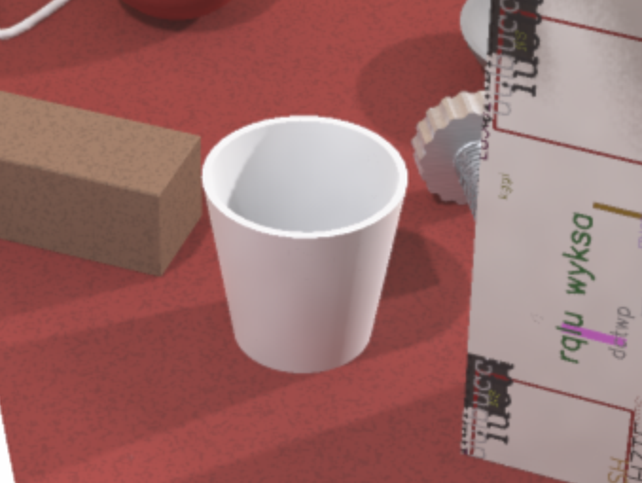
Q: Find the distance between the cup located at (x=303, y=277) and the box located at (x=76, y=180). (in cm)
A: ~12.0 cm
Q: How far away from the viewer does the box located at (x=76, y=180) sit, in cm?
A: ~102.8 cm
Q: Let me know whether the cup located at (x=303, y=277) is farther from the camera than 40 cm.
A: yes
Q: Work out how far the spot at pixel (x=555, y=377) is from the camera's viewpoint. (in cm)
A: ~92.4 cm
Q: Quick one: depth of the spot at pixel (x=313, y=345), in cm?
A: ~98.7 cm
